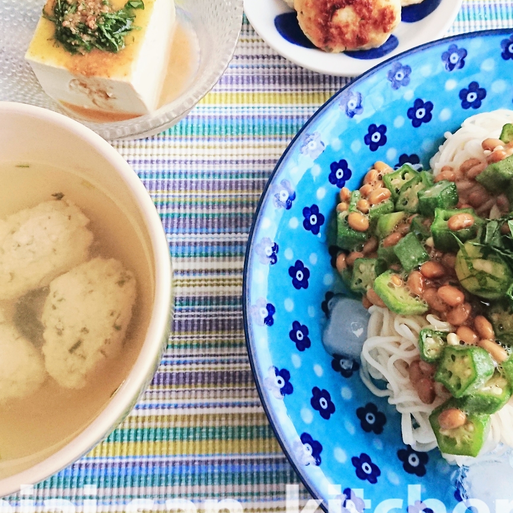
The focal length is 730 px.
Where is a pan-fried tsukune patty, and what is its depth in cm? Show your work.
Pixel: (346, 10)
Edges: (295, 7), (399, 12)
Size in the image = √((399 − 295)² + (12 − 7)²) = 104 px
Actual size ≈ 5.2 cm
Distance from the camera = focal length × actual size ÷ size in the image = 730 × 5.2 ÷ 104 = 36.5 cm
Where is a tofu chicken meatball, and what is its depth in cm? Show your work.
Pixel: (85, 318)
Edges: (58, 382), (113, 259)
Size in the image = √((113 − 58)² + (382 − 259)²) = 135 px
Actual size ≈ 5.1 cm
Distance from the camera = focal length × actual size ÷ size in the image = 730 × 5.1 ÷ 135 = 27.6 cm
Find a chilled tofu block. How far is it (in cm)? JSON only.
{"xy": [104, 36], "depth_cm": 32.5}
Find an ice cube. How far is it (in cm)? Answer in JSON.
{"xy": [506, 480], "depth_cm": 30.8}
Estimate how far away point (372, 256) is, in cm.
33.3
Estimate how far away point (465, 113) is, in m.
0.36
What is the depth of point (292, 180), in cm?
31.1
